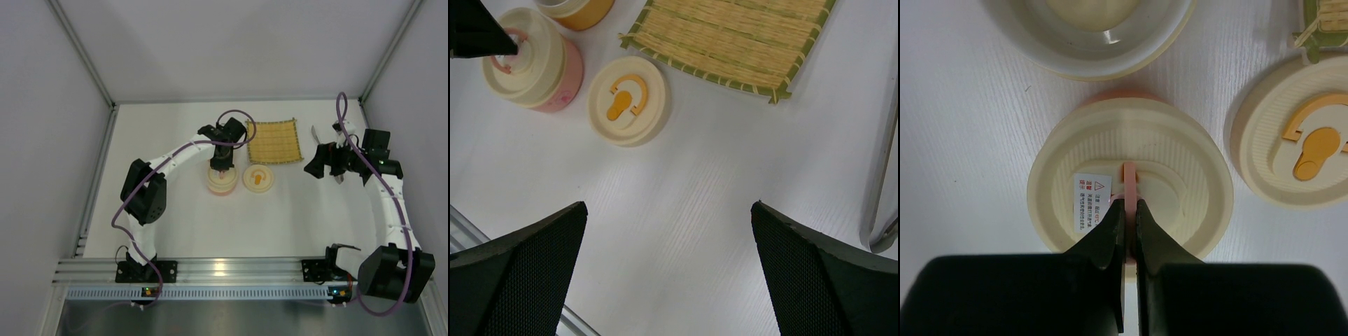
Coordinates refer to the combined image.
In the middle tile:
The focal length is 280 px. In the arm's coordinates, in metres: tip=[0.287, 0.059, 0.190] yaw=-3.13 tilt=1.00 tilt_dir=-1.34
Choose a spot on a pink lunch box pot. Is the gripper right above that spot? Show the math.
Pink lunch box pot: pixel (555, 87)
Spot straight below the gripper: (718, 201)
Gap right in the image: about -0.203 m
Gap up in the image: about 0.145 m
Image right, in the arm's axes = (cos(yaw), sin(yaw)) = (cos(-3.13), sin(-3.13)) = (-1.000, -0.012)
Image up, in the arm's axes = (-sin(yaw), cos(yaw)) = (0.012, -1.000)
Move = gap right * image right + gap up * image up = -0.203 * (-1.000, -0.012) + 0.145 * (0.012, -1.000) = (0.205, -0.143) m
Target = tip + move = (0.287, 0.059) + (0.205, -0.143) = (0.492, -0.084) m
Length of the move = sqrt(0.205^2 + (-0.143)^2) = 0.250 m
Lined up (within 0.02 m)? 0.250 >= 0.02, so no
